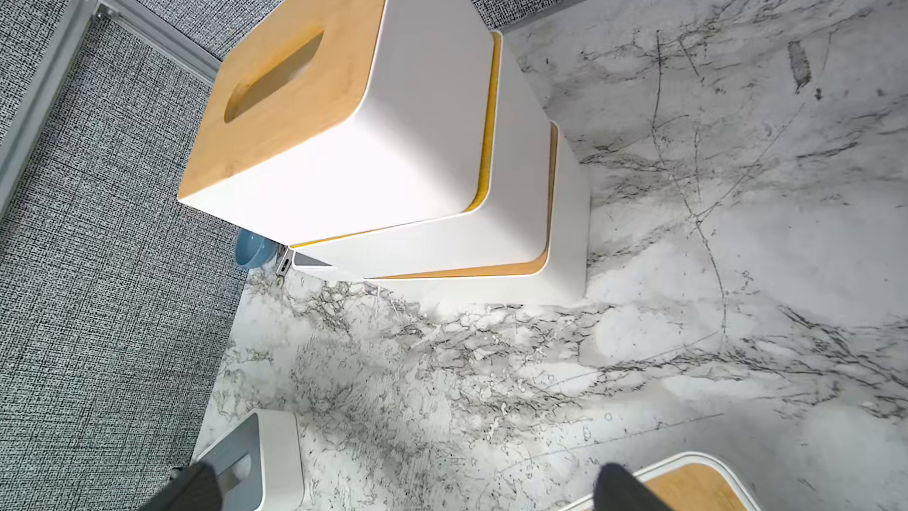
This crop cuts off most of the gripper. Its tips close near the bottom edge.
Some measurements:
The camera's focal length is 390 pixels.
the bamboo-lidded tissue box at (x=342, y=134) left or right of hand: Left.
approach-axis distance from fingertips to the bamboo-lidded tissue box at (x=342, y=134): 0.119 m.
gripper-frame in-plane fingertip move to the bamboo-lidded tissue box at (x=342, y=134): Left 0.031 m / up 0.059 m.
